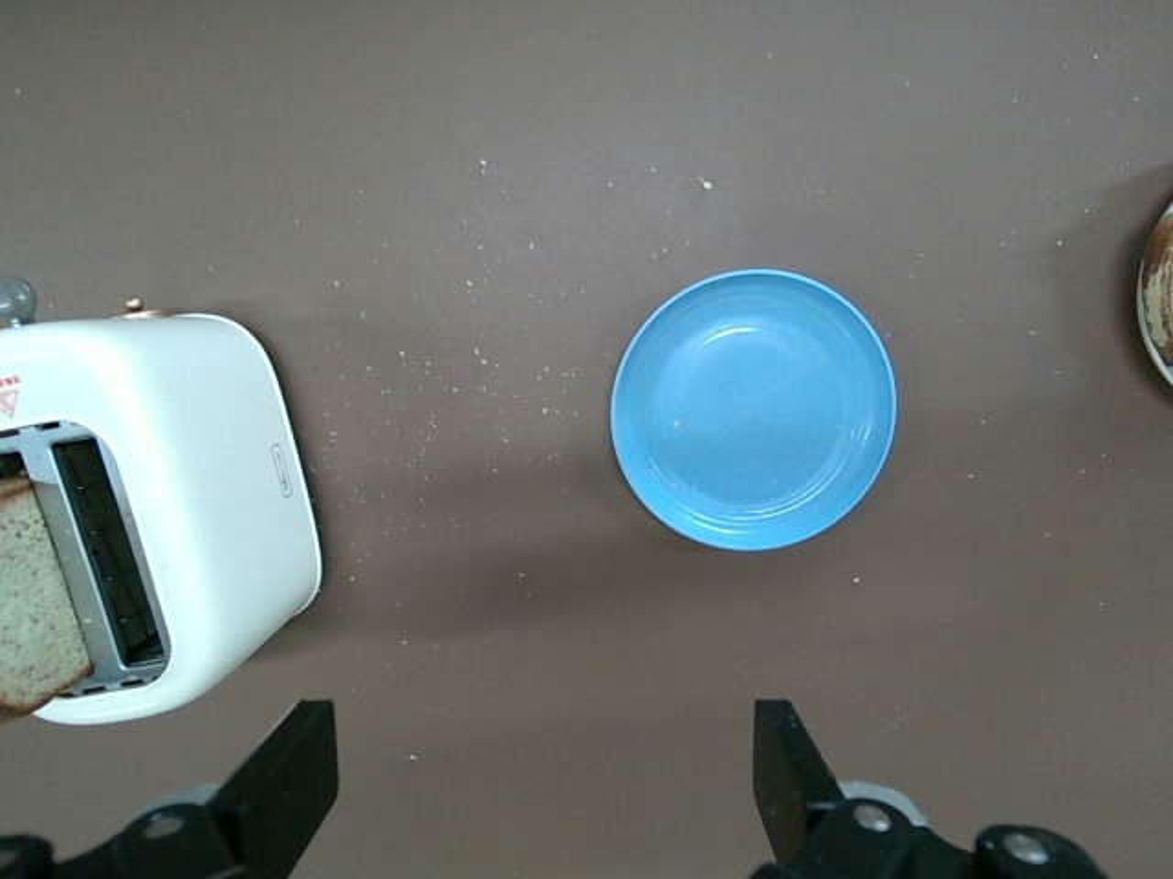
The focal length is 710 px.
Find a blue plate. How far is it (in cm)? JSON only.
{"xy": [756, 394], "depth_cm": 50.9}
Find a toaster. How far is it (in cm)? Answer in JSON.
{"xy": [143, 425], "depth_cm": 36.5}
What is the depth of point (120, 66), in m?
0.478
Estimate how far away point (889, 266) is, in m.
0.498
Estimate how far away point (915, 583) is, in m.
0.542
